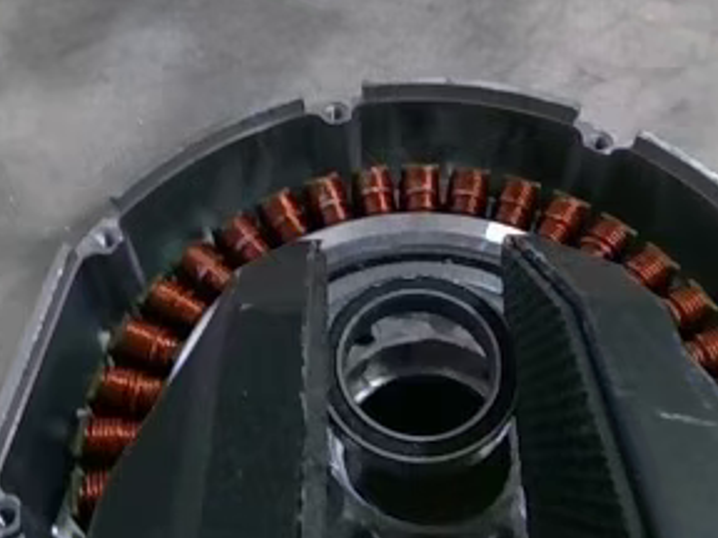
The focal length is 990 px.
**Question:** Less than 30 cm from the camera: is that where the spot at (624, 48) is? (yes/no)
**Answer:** yes

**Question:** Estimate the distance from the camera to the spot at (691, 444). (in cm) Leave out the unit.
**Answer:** 6.7

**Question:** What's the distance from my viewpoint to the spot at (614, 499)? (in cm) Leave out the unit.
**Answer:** 6.5

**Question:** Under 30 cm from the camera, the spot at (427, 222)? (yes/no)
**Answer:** yes

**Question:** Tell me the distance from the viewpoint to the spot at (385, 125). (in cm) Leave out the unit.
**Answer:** 13.5

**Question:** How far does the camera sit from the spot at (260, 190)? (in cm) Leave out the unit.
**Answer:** 13.3

